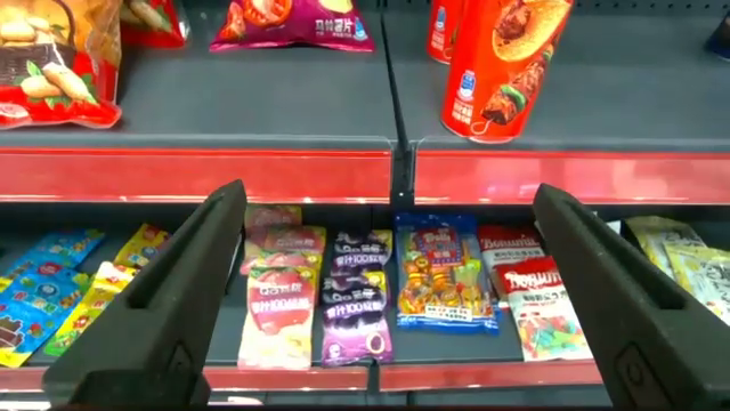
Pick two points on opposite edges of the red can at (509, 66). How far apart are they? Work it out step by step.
Real size ≈ 6.1 cm
Edges: (453, 51), (543, 76)
Apparent size = √((543 - 453)² + (76 - 51)²) = 93 px
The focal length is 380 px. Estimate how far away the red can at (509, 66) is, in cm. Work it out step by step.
Depth = focal length · real size / apparent size = 380 · 6.1 / 93 = 24.9 cm
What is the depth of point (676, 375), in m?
0.067
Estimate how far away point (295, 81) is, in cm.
33.3
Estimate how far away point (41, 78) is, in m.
0.269
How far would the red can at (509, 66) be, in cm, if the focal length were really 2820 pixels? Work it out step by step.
Depth = focal length · real size / apparent size = 2820 · 6.1 / 93 = 185.0 cm
